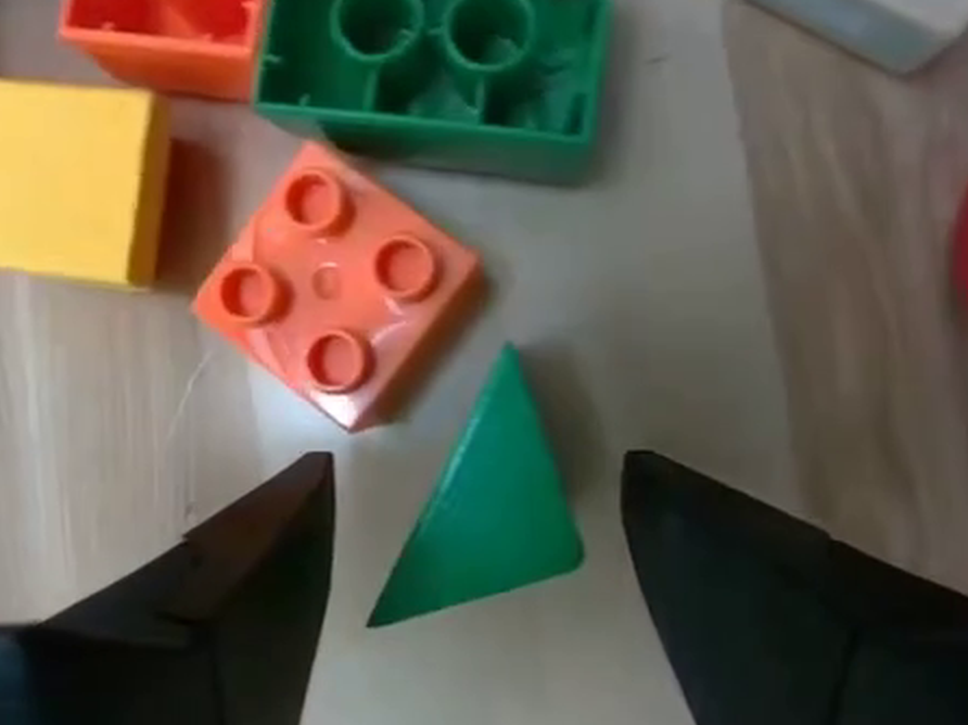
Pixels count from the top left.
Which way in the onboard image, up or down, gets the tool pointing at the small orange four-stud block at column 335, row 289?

Shift up.

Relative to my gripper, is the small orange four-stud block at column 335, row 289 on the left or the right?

Pretty sure it's left.

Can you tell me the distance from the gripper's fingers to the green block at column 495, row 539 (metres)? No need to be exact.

The gap is 0.02 m.

